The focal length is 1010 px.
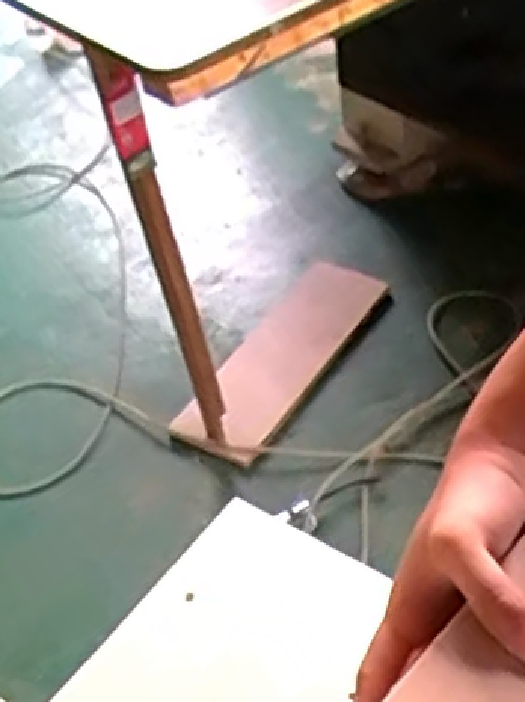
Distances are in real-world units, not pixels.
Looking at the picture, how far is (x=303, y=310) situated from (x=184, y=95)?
2.651 ft

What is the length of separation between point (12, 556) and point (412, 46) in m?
1.065

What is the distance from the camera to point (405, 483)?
152.3cm

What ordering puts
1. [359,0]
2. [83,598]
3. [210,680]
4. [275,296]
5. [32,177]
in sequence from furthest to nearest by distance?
1. [32,177]
2. [275,296]
3. [83,598]
4. [359,0]
5. [210,680]

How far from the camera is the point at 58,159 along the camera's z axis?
2160 millimetres

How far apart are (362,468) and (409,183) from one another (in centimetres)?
68.9

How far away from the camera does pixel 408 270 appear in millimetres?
1824

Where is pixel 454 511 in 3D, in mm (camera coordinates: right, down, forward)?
(88, 73, 457)

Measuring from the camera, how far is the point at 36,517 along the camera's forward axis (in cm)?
158.6

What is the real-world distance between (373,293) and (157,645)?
48.75 inches

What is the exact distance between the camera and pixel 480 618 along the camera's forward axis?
444 millimetres

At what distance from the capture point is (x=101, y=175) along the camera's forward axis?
211.5 cm

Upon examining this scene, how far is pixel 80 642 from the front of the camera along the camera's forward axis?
4.722 feet

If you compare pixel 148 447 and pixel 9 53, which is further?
pixel 9 53

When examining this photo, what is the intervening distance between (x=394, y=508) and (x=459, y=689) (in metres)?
1.060

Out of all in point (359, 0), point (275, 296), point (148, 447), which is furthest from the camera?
point (275, 296)

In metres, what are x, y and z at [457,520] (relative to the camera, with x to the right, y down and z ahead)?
(0.088, 0.077, 0.452)

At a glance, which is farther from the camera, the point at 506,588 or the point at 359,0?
the point at 359,0

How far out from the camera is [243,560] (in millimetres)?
659

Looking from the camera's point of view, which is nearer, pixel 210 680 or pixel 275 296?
pixel 210 680

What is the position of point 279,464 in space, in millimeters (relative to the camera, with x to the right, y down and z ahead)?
(27, 179, 1582)

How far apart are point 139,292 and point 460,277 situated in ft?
1.903

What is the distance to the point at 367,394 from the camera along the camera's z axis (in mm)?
1664
